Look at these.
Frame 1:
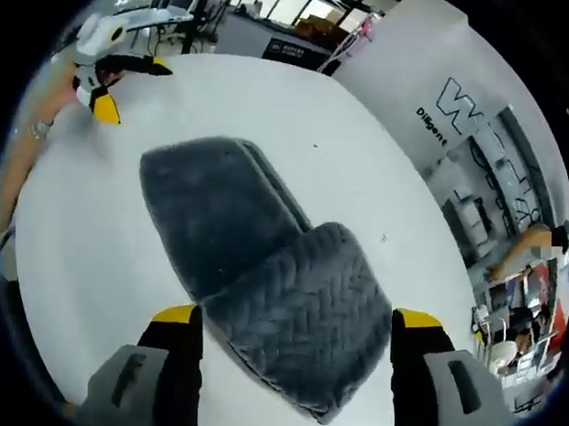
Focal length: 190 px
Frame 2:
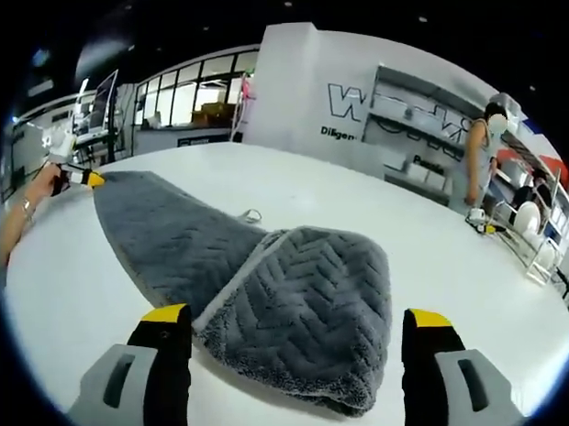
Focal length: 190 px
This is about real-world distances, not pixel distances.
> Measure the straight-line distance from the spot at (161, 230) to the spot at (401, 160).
91.4 in
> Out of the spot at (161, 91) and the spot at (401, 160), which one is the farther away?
The spot at (161, 91)
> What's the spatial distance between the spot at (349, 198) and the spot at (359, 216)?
4.4 in
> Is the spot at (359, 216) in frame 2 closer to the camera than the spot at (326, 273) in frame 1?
No
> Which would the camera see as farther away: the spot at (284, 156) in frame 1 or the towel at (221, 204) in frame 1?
The spot at (284, 156) in frame 1
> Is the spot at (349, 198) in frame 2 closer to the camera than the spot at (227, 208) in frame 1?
No
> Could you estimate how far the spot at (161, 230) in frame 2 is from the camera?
8.7 in
